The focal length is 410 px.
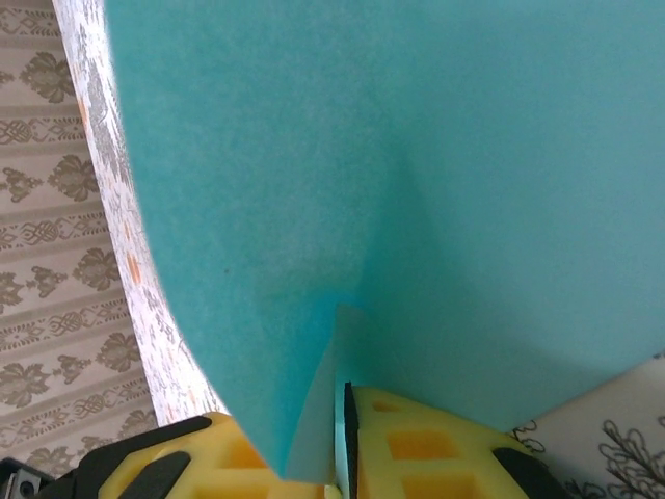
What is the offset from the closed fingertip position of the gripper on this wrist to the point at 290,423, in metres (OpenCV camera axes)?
(-0.009, -0.005, -0.023)

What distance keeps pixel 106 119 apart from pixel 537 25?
0.378m

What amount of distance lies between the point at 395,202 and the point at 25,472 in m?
0.159

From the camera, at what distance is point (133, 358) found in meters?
0.674

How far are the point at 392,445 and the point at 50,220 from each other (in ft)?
2.230

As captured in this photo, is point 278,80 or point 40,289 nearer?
point 278,80

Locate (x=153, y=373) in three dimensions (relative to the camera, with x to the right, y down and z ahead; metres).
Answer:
(-0.227, 0.155, 0.503)

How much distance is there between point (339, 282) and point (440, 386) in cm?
2.7

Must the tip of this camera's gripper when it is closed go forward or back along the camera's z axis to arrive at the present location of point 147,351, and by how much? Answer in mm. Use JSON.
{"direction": "forward", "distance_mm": 409}

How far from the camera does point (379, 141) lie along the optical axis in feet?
0.227

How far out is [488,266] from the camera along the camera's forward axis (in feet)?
0.202

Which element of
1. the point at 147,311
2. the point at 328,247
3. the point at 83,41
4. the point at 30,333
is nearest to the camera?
the point at 328,247

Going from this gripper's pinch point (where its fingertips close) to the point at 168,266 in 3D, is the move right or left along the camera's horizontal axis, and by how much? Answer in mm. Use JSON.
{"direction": "left", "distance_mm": 24}

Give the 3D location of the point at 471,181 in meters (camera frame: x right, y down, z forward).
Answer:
(0.020, -0.010, 0.061)

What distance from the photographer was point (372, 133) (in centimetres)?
6.9

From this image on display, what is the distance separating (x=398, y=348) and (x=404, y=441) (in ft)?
0.058

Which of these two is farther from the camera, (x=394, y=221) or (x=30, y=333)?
(x=30, y=333)

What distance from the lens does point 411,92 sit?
6.4 centimetres

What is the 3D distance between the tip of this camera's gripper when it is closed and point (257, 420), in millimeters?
33

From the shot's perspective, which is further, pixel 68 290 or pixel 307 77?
pixel 68 290

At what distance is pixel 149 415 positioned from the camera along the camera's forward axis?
698 mm

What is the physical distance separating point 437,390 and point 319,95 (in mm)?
57

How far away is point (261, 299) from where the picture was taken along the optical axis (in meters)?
0.063

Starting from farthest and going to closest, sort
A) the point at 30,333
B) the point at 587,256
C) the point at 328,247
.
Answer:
1. the point at 30,333
2. the point at 328,247
3. the point at 587,256

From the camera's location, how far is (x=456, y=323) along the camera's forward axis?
0.069m

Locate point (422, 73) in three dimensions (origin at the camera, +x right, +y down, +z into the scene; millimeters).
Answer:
(13, -27, 62)

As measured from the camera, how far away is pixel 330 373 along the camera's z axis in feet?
0.255
